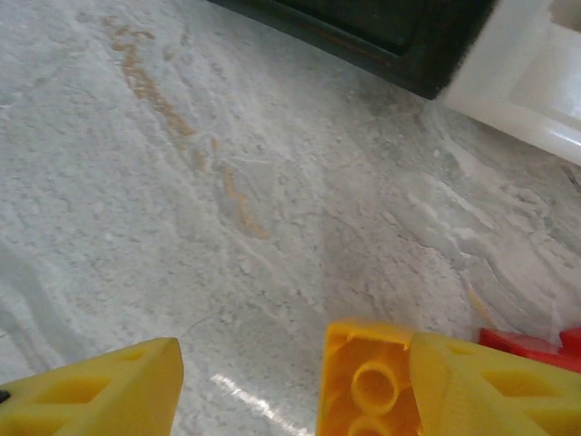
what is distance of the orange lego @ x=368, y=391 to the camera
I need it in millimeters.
109 millimeters.

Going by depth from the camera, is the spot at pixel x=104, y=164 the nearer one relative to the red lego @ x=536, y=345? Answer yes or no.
No.

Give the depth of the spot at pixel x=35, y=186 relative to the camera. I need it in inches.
6.2 inches.

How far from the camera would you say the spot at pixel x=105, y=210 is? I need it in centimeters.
15.1 centimeters.

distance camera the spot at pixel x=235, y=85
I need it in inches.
5.9 inches.

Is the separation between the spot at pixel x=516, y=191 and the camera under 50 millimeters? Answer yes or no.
No.

